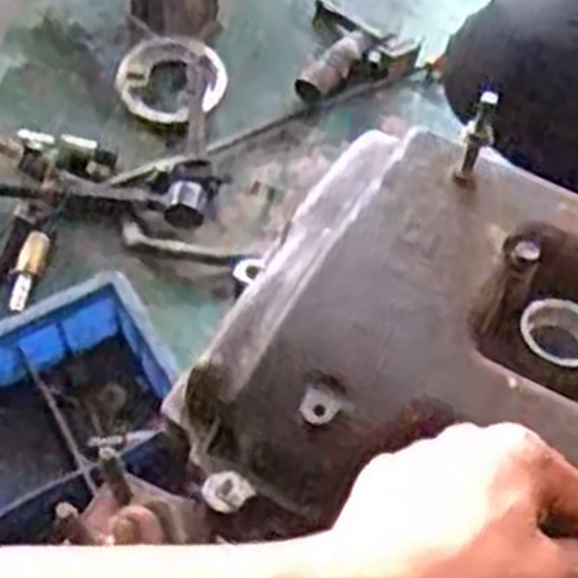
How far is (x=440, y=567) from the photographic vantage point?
1.194ft

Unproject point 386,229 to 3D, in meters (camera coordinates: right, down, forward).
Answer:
(0.043, -0.026, 0.504)

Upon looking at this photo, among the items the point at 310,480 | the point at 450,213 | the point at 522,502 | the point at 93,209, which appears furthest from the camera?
the point at 93,209

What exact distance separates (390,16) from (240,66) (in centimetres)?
19.7

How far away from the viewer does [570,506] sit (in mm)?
419

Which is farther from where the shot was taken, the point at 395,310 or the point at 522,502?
the point at 395,310

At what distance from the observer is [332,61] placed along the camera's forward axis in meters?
1.32

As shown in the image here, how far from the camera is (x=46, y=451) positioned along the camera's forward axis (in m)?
1.12

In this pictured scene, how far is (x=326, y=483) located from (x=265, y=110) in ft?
2.89

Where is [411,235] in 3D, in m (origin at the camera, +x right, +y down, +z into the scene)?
(0.054, -0.023, 0.505)

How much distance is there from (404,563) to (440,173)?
0.22 meters

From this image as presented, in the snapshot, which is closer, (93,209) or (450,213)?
(450,213)

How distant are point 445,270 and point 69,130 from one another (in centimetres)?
84.0

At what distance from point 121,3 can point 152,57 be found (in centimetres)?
10.1

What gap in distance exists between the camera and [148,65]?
1324 mm

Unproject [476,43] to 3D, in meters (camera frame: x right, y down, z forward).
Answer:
(0.140, -0.184, 0.858)

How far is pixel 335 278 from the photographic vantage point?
49.2 centimetres

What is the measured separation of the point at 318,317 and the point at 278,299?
0.085 ft

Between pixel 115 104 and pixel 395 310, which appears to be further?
pixel 115 104

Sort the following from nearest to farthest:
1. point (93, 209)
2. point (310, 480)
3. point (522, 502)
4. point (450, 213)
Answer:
point (522, 502)
point (310, 480)
point (450, 213)
point (93, 209)

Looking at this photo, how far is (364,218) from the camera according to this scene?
0.51 m

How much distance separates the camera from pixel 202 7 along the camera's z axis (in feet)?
4.36

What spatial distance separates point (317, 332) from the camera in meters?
0.48
